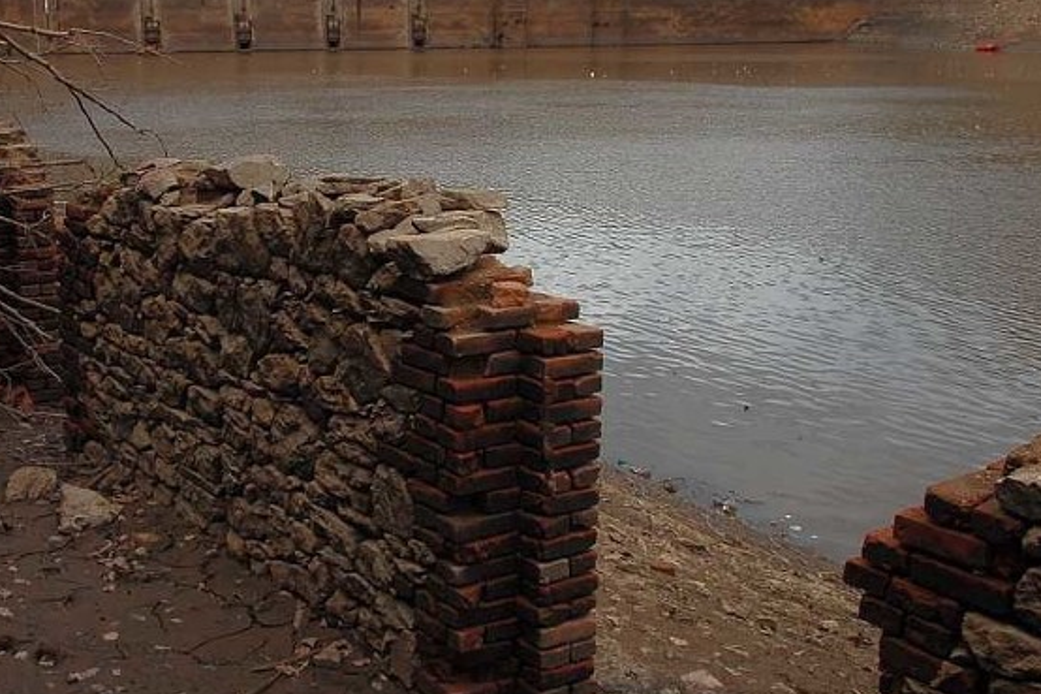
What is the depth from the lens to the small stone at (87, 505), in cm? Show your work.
Opposite edges: (57, 508), (118, 508)
Physical size parallel to the image plane: about 30.4 cm
Size in the image = 118 - 57 = 61 px
Focal length: about 1390 px
Depth = focal length * physical size / size in the image = 1390 * 30.4 / 61 = 692.7 cm
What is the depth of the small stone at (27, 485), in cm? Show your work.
Opposite edges: (4, 486), (59, 483)
Physical size parallel to the image plane: about 29.1 cm
Size in the image = sqrt((59 - 4)^2 + (486 - 483)^2) = 55 px
Depth = focal length * physical size / size in the image = 1390 * 29.1 / 55 = 735.4 cm
